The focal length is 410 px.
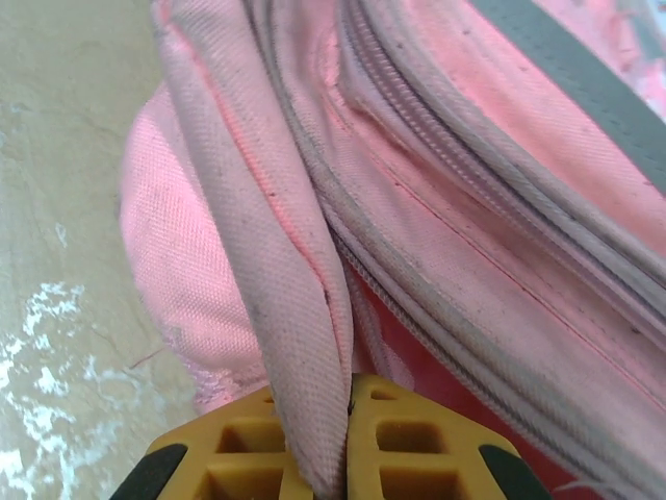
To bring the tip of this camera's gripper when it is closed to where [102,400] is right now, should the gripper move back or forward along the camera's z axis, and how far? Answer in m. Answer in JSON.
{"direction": "forward", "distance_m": 0.091}

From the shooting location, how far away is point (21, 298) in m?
0.18

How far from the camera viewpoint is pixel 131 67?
220 mm

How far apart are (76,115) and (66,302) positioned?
94 mm

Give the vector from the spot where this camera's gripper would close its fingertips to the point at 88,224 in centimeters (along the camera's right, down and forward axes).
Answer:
(-11.8, -4.5, 10.3)

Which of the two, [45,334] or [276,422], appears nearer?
[276,422]

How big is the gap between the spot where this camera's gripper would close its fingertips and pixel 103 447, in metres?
0.15

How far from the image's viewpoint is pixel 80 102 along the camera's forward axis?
0.679 feet

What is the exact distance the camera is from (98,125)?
0.21 meters

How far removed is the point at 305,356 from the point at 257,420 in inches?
0.73

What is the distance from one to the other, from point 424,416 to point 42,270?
189 mm

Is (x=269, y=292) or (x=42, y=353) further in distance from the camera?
(x=42, y=353)

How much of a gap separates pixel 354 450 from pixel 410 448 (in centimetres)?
1.6

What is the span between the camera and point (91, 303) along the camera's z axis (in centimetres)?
19.1

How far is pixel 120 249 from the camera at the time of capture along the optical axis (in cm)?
20.0

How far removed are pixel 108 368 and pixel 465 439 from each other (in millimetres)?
177

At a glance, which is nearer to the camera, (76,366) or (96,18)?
(76,366)

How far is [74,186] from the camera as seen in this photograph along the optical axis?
19.8 centimetres

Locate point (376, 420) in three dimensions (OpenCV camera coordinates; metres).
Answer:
(0.008, 0.030, 0.071)

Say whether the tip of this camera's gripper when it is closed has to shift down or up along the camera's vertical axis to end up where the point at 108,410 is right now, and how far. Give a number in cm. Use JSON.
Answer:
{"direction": "down", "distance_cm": 4.0}

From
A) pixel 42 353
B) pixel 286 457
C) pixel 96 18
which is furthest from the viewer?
pixel 96 18

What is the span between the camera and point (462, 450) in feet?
0.20

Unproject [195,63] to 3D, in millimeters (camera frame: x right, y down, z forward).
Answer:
(-25, -34, 74)

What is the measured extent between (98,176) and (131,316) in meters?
0.07

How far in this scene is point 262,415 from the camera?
0.07 meters

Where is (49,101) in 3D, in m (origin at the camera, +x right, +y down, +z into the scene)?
(-0.140, -0.072, 0.202)

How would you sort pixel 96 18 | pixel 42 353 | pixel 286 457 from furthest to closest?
pixel 96 18 → pixel 42 353 → pixel 286 457
